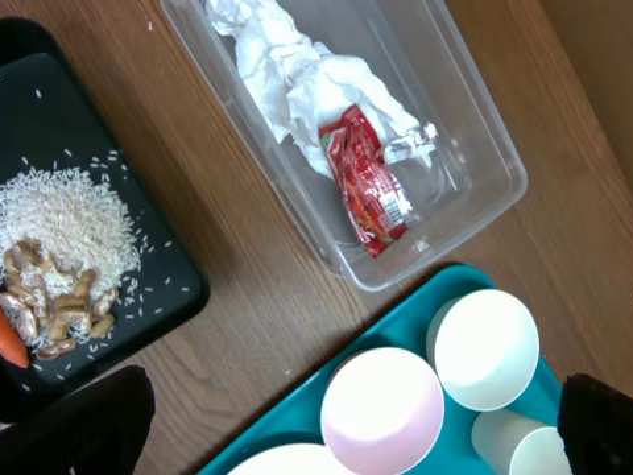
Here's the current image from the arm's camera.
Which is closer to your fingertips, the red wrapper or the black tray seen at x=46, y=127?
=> The red wrapper.
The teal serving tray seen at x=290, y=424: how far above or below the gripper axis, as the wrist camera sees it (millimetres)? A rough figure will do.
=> 271 mm down.
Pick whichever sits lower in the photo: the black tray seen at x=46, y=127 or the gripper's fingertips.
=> The gripper's fingertips.
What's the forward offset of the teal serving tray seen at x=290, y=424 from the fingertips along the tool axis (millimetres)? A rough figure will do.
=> 222 mm.
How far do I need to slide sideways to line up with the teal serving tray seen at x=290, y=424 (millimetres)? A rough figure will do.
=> 64 mm left.
